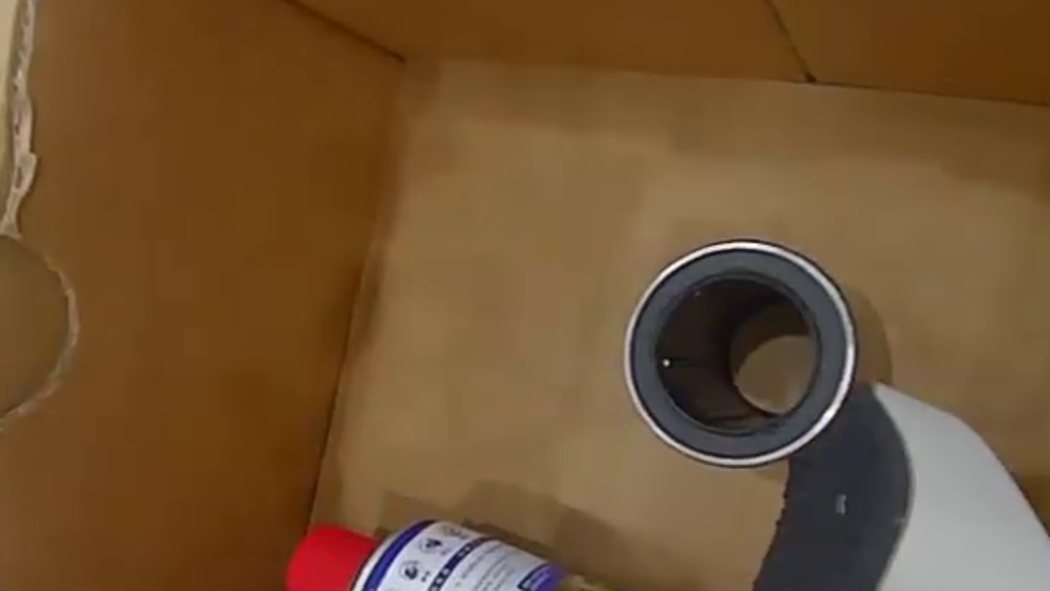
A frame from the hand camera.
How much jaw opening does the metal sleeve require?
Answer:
2.0 in
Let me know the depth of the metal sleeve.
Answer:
9.6 in
